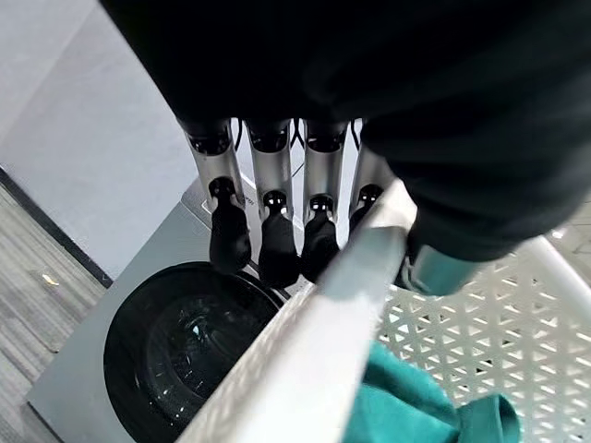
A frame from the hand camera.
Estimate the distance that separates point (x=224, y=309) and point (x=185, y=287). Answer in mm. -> My estimate is 94 mm.
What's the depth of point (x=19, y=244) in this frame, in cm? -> I'd estimate 100.0 cm.
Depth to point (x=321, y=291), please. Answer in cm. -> I'd say 7.7 cm.
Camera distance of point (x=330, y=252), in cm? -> I'd say 11.5 cm.
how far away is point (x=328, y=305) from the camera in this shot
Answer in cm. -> The depth is 7.4 cm.
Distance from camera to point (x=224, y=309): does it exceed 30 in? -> nope
